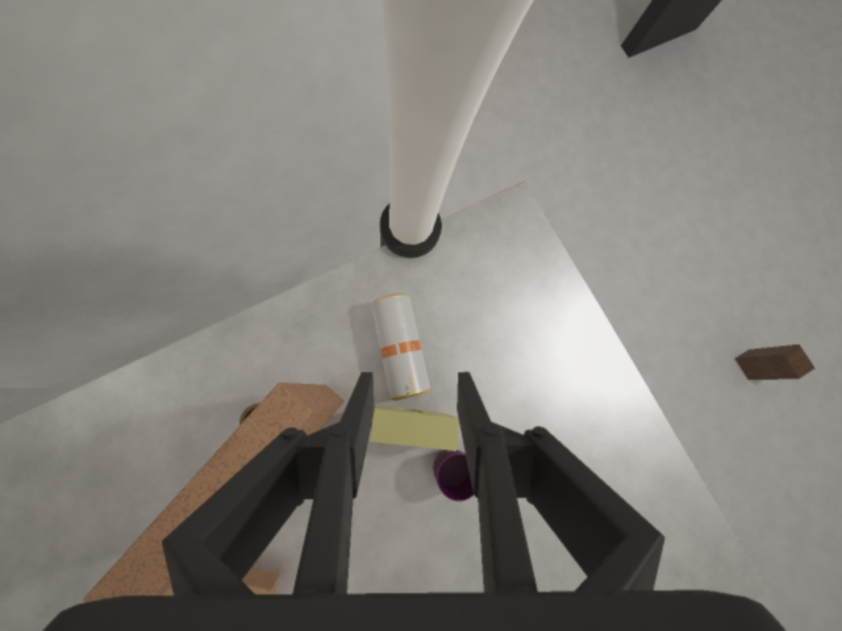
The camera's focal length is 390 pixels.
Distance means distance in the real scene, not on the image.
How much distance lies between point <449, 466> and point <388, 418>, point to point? 13.7 centimeters
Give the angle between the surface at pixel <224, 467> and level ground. 0°
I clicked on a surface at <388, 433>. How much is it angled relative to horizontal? 0°
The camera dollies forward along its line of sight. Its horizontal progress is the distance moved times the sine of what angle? 12°
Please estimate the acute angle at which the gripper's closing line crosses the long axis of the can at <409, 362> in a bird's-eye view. 77°
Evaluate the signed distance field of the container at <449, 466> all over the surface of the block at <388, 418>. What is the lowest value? 0.9 centimeters
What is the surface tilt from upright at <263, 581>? 1°
